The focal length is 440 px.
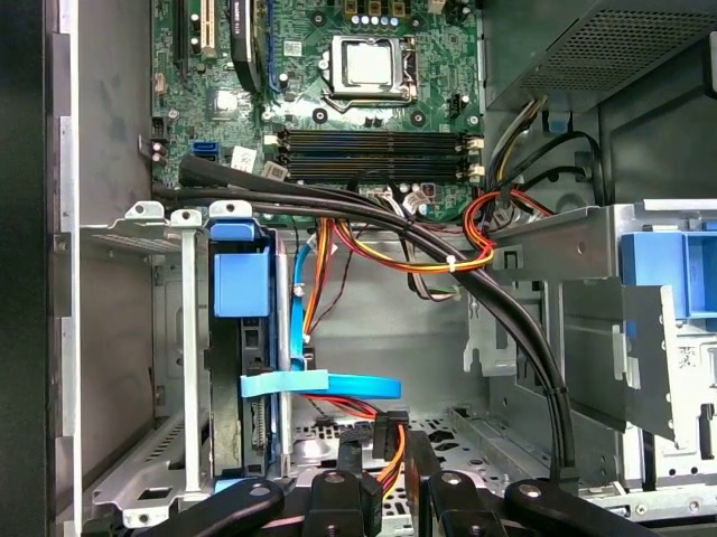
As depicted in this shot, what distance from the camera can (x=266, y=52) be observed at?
0.30 metres

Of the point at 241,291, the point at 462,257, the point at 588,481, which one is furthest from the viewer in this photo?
the point at 462,257

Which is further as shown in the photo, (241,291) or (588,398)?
(588,398)

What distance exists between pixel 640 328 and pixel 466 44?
267mm

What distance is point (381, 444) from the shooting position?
0.677ft

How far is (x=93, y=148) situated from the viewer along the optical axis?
23.6 centimetres

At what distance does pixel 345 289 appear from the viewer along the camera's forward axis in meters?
0.35

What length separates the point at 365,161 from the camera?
1.081 ft

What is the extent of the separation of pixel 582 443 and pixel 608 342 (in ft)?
0.19

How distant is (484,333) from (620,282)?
4.42 inches

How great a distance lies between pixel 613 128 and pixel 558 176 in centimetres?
5.5

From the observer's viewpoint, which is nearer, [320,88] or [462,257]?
[462,257]

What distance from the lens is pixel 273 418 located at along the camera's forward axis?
19.4cm

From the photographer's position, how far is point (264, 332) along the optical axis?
0.622 feet

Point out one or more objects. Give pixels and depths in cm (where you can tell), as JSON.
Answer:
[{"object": "disk", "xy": [242, 286], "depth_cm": 18.4}, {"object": "blue flat cable", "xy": [318, 384]}, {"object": "black power connector", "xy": [393, 431], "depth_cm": 20.5}]

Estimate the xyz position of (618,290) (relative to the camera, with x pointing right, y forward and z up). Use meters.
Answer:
(0.117, 0.198, -0.007)

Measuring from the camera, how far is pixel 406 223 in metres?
0.27

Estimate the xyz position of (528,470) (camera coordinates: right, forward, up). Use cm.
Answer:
(8.6, 22.4, -10.0)
